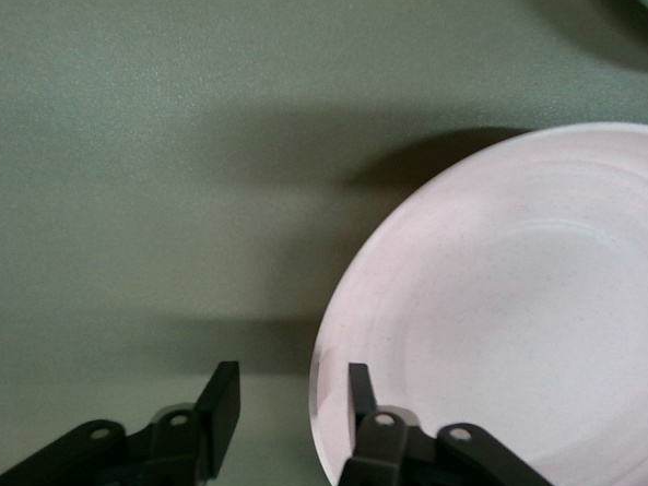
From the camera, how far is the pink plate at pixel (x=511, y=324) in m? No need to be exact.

0.19 m

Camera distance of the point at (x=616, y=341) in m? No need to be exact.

0.19 m

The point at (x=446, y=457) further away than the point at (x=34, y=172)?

no

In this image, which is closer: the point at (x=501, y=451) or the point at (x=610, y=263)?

the point at (x=501, y=451)

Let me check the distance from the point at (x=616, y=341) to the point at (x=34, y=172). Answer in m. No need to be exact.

0.26 m

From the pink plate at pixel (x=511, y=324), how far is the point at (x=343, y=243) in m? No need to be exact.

0.08 m

